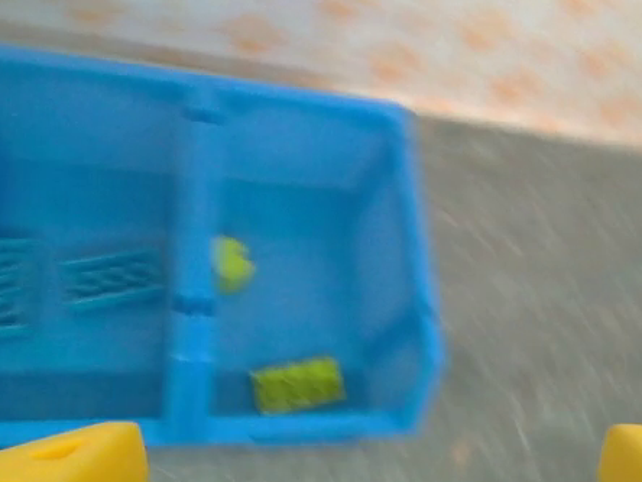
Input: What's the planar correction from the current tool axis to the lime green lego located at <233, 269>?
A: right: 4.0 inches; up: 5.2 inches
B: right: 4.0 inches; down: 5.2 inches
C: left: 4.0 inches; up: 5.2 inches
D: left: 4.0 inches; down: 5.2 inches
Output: D
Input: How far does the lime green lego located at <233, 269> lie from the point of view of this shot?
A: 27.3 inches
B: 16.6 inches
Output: B
